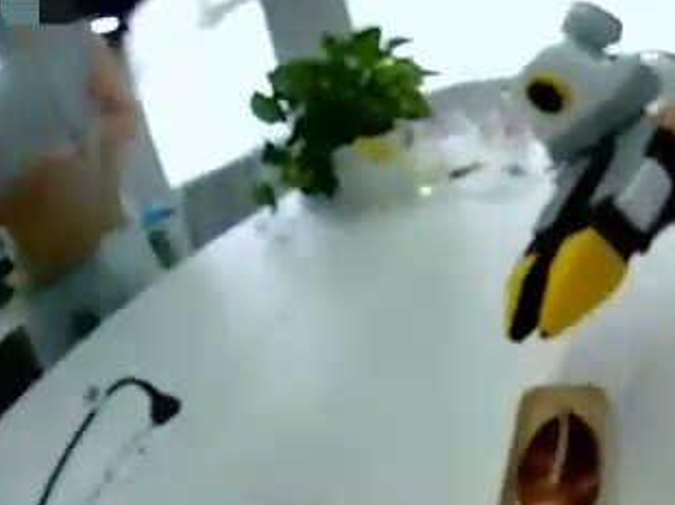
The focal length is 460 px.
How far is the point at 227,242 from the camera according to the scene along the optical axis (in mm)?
1151

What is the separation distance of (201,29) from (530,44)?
8.069 feet

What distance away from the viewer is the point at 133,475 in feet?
1.139

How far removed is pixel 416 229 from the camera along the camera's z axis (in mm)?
675

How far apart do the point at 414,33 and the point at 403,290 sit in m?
2.348

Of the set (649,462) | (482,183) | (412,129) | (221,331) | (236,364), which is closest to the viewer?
(649,462)

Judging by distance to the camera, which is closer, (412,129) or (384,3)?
(412,129)

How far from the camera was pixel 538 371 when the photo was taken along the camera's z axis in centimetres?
27.9

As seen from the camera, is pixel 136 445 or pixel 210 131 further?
pixel 210 131

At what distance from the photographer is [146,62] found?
3.676 m

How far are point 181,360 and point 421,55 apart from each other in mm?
2368

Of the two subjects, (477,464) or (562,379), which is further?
(562,379)

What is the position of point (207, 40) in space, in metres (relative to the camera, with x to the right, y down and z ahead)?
(-1.100, -1.670, 3.220)

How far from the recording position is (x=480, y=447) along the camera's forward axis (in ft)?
0.779

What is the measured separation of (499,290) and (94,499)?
0.434 metres

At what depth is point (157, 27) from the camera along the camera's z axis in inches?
135.91

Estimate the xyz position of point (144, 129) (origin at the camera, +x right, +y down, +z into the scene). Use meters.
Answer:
(-1.868, -1.203, 3.953)

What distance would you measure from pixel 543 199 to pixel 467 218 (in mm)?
118

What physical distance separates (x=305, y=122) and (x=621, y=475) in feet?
2.783

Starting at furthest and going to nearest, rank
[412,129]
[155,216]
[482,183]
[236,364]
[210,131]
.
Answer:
[210,131] → [155,216] → [412,129] → [482,183] → [236,364]

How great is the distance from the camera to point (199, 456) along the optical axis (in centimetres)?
33.8

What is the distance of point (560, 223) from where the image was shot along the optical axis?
225 millimetres

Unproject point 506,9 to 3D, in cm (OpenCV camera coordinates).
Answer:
(77.8, -133.4, 206.7)
